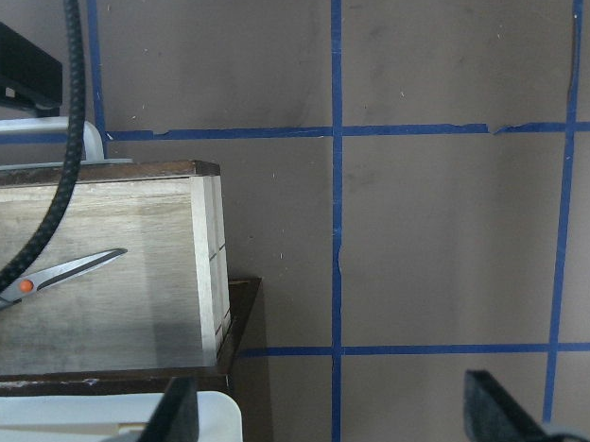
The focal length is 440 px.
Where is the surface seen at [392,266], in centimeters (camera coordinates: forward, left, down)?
(47.0, -10.5, 4.9)

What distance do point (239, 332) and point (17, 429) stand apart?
0.479ft

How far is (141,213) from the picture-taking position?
0.347 meters

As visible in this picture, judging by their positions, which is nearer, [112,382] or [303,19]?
[112,382]

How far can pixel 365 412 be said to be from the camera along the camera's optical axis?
49.5 centimetres

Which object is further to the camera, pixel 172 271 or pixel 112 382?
pixel 172 271

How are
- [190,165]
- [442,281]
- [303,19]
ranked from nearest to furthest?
[190,165]
[303,19]
[442,281]

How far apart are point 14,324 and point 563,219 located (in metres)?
0.526

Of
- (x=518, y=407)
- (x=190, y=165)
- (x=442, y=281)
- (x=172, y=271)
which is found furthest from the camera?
(x=442, y=281)

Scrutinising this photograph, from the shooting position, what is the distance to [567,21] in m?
0.431

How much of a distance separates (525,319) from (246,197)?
33.0 centimetres

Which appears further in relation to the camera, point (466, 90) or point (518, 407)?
point (466, 90)

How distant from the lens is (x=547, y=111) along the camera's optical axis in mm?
444

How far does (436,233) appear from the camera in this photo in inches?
18.27

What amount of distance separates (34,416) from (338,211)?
313 millimetres

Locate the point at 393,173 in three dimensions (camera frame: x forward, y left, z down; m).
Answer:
(0.455, -0.102, -0.049)

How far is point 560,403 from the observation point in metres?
0.490

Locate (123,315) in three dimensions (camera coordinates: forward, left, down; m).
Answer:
(0.350, 0.137, 0.076)

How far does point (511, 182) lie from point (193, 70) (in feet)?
1.135

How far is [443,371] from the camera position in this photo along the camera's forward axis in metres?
0.487

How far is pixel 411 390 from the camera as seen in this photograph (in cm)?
49.0

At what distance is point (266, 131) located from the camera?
45.1cm

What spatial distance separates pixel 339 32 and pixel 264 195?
0.180 m
